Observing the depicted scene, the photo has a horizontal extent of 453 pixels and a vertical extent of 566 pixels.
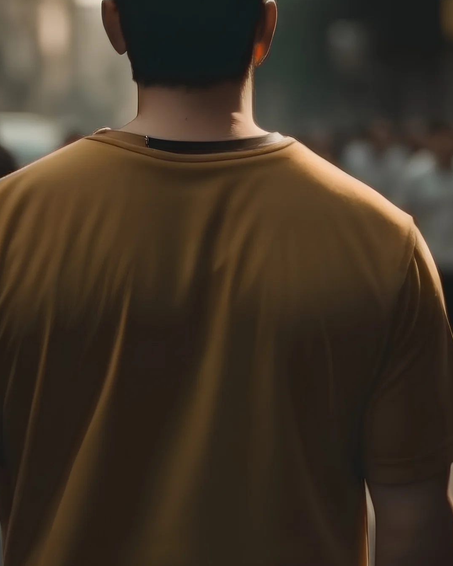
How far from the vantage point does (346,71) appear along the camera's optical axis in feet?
177

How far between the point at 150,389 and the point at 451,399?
349 mm

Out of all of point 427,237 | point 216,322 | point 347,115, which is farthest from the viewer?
point 347,115

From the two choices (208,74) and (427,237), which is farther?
(427,237)

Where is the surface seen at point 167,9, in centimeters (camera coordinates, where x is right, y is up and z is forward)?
(-6, 29, 221)

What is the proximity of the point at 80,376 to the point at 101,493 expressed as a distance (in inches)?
4.8

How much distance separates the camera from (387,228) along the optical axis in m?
2.22

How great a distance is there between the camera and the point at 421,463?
89.6 inches

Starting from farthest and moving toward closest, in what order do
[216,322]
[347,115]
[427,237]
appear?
[347,115], [427,237], [216,322]

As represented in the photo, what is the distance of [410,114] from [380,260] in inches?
2129

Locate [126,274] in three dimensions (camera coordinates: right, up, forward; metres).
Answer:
(-0.10, 0.01, 2.15)

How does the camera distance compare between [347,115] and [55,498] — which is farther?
[347,115]

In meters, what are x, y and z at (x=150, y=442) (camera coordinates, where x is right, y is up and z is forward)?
(-0.08, -0.16, 2.17)

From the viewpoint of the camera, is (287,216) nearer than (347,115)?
Yes

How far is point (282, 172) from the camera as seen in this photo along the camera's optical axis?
2197 millimetres

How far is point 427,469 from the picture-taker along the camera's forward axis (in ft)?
7.48

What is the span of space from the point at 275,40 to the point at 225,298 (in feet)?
183

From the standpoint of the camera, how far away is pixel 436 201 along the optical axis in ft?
48.8

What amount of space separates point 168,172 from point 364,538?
450 millimetres

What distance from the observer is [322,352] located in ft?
7.09

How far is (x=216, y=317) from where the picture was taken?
2.15m

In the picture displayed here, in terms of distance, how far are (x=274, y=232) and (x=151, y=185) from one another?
135 mm

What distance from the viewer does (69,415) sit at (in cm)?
218
